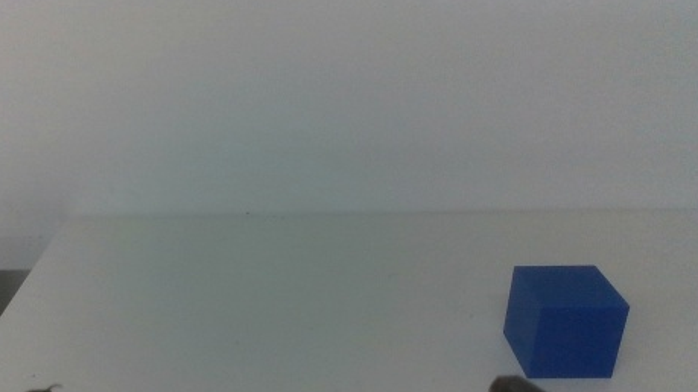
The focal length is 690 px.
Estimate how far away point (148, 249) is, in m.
0.587
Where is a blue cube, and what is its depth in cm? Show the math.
Pixel: (567, 309)
Edges: (505, 322), (625, 322)
Span in the image = 625 - 505 = 120 px
Physical span ≈ 6.9 cm
Distance from the camera = focal length × physical span / span in the image = 690 × 6.9 / 120 = 39.7 cm
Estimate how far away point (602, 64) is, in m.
0.573
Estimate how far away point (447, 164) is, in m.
0.617
